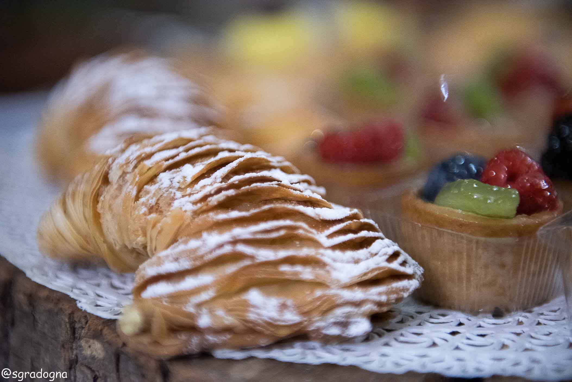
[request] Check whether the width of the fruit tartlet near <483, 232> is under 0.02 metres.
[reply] nope
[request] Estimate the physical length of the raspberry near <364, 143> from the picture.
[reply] Maybe 0.028 metres.
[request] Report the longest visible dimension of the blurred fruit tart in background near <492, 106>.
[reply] Around 0.057 metres long.
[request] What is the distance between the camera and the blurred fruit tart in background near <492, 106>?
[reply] Around 0.317 metres.
